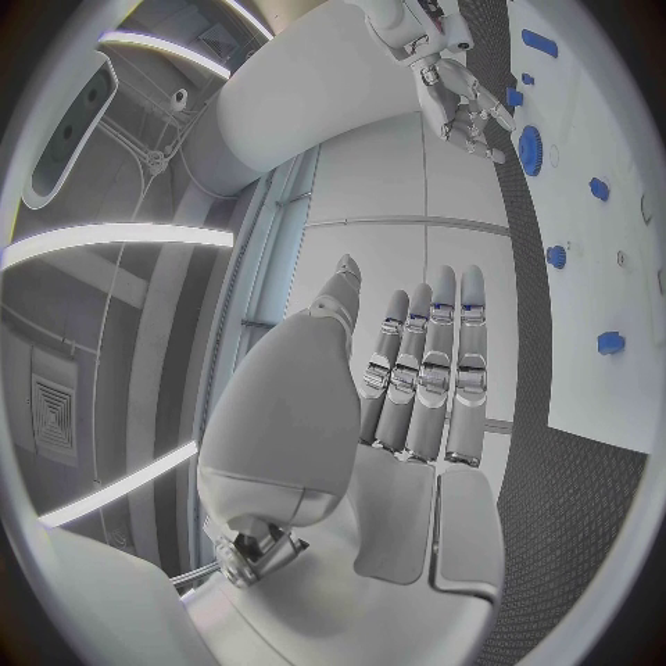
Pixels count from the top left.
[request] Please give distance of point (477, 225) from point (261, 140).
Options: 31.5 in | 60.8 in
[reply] 60.8 in
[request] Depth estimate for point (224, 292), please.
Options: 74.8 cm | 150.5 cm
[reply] 150.5 cm
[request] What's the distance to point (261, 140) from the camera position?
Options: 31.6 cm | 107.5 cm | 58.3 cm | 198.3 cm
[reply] 107.5 cm
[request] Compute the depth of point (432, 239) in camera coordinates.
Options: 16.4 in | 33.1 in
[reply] 33.1 in
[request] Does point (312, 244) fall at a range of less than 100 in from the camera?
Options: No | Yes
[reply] Yes
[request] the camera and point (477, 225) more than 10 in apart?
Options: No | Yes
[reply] Yes
